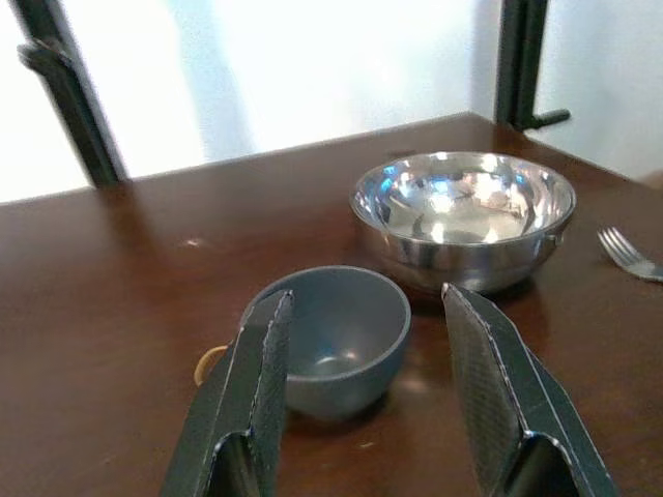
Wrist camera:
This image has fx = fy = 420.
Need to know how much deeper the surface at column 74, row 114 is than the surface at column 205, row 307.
13.1 inches.

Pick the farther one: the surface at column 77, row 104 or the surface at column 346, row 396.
The surface at column 77, row 104.

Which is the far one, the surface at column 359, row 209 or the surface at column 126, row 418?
The surface at column 359, row 209.

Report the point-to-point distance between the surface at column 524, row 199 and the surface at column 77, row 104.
27.2 inches.

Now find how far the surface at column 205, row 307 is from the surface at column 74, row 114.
21.0 inches.

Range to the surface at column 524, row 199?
13.8 inches.

